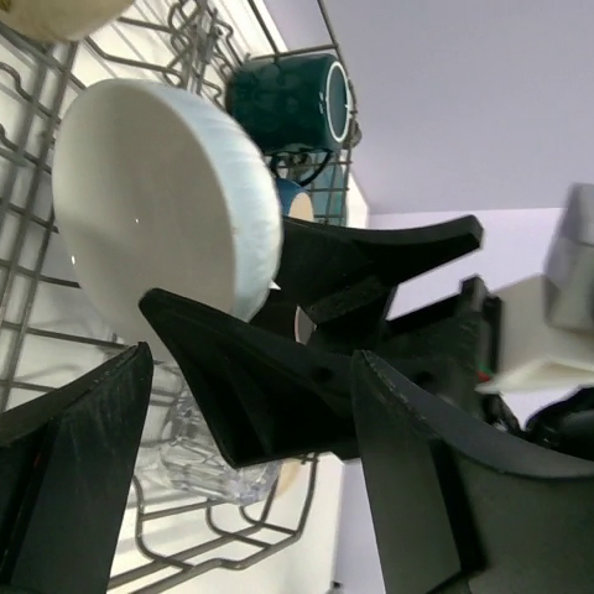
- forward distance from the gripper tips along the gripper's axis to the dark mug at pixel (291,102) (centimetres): 31.4
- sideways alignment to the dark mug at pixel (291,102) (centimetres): right 2.1
